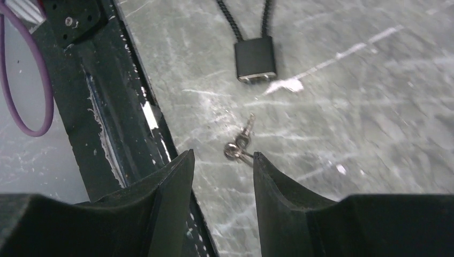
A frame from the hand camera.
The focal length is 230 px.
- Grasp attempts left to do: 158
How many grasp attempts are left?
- 158 grasp attempts
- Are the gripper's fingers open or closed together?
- Open, with a gap
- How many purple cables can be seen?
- There is one purple cable.
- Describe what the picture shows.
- A black gripper reaches over a grey marbled surface where small metal keys lie near a dark block with two dark strands coming out of it, with a black edge and a purple cable at the left.
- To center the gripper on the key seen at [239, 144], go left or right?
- right
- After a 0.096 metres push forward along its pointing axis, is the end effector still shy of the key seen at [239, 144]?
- no
